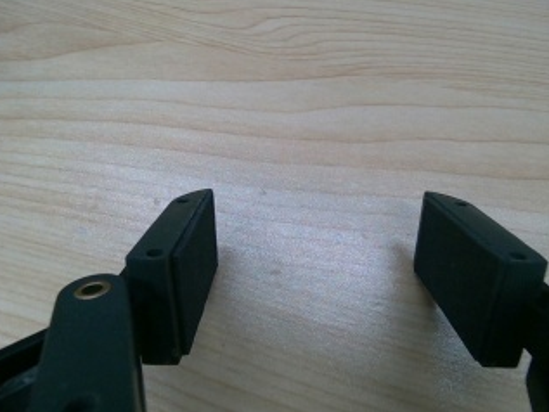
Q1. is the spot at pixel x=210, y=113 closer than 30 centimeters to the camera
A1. Yes

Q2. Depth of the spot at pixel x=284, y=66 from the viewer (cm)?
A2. 14.5 centimeters

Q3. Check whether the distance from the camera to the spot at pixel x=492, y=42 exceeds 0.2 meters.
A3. No

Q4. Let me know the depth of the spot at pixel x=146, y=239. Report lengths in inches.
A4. 2.8 inches

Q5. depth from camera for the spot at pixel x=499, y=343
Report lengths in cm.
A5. 6.6 centimeters

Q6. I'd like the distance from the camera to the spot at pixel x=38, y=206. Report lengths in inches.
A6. 4.7 inches

